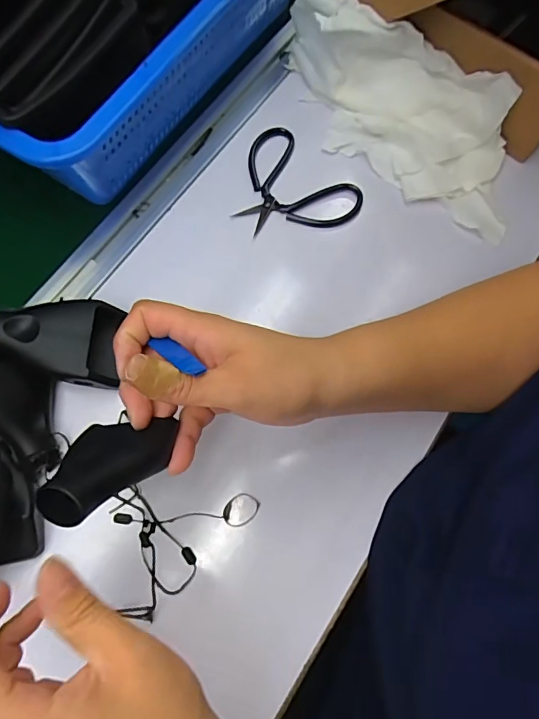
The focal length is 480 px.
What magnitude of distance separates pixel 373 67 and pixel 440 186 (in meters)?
0.125

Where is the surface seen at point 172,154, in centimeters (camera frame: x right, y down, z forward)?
(-9.2, -19.3, 45.3)

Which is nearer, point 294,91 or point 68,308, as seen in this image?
point 68,308

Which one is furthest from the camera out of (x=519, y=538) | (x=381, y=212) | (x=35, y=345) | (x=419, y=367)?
(x=381, y=212)

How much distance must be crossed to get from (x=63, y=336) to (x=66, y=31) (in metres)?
0.235

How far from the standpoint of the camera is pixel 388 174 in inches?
17.54

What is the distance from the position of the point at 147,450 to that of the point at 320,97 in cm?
38.2

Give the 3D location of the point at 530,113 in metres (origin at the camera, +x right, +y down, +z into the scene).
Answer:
(0.224, -0.211, 0.412)

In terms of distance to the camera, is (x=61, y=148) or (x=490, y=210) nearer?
(x=61, y=148)

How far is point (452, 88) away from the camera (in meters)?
0.433

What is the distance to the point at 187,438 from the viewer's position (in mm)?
292

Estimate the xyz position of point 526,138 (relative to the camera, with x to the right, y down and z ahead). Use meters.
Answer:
(0.231, -0.198, 0.431)

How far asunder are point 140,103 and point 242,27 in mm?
155

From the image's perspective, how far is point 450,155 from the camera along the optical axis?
1.459 ft

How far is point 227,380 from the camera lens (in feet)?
0.830

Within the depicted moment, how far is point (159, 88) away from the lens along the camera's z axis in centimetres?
37.7

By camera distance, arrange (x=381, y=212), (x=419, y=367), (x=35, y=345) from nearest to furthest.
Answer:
1. (x=419, y=367)
2. (x=35, y=345)
3. (x=381, y=212)

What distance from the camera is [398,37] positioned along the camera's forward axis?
41.5 centimetres

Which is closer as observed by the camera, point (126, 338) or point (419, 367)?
point (126, 338)

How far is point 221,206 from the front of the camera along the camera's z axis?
17.10 inches

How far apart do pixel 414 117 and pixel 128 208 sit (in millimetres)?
275

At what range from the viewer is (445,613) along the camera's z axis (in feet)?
0.840

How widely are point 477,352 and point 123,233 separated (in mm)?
310
